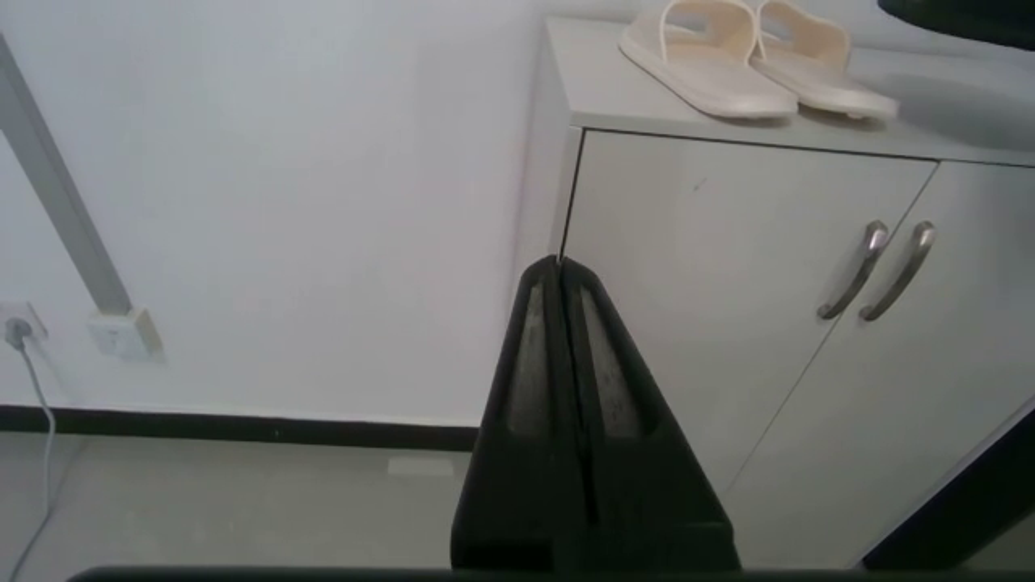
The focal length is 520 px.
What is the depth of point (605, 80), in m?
0.409
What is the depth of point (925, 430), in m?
0.598
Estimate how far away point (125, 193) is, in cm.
70.3
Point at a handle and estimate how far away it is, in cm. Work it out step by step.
Position in the image: (870, 312)
Opposite edges: (870, 321), (932, 225)
Size in the image = √((932 - 870)² + (321 - 225)²) = 114 px
Actual size ≈ 9.8 cm
Depth = focal length · actual size / size in the image = 520 · 9.8 / 114 = 44.7 cm
